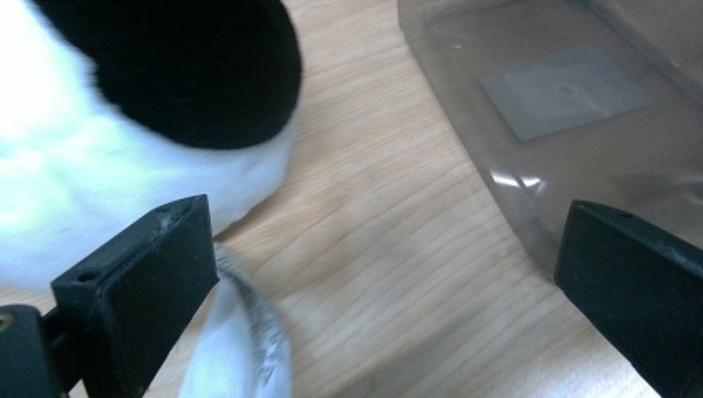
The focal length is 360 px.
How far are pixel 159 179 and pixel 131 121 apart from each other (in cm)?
1.9

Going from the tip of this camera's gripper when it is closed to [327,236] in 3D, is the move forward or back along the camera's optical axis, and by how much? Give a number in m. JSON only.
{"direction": "forward", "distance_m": 0.045}

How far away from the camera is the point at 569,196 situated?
0.511 ft

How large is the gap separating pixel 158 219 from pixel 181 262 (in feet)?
0.034

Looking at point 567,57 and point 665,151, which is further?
point 567,57

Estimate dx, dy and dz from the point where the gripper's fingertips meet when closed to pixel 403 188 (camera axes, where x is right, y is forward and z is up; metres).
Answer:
(0.014, 0.054, 0.011)

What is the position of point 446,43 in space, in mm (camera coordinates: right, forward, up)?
(58, 214, 93)

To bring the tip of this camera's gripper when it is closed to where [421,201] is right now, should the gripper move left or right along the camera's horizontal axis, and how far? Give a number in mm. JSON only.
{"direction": "right", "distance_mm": 22}

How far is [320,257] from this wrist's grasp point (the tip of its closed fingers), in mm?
50

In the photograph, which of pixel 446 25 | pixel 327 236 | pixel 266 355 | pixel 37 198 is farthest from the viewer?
pixel 446 25

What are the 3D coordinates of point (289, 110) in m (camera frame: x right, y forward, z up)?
(-0.022, 0.130, 0.032)

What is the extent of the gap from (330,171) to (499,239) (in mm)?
82

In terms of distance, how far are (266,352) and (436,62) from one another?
17.5cm

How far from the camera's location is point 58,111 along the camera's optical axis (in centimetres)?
9.1

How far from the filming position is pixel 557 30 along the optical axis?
0.689 feet

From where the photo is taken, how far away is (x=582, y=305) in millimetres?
84

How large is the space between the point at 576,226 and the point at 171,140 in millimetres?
111

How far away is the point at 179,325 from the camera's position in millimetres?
76

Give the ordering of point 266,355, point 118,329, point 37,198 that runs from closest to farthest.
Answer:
1. point 118,329
2. point 37,198
3. point 266,355

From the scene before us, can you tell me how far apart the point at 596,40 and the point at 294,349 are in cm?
22.8

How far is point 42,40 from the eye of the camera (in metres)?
0.083

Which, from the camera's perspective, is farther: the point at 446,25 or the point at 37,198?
the point at 446,25

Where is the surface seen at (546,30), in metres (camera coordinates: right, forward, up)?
(0.116, 0.211, 0.099)

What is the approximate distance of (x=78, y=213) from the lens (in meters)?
0.107

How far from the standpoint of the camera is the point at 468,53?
8.17 inches

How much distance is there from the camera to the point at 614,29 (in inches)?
8.11

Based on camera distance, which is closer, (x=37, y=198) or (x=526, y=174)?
(x=37, y=198)
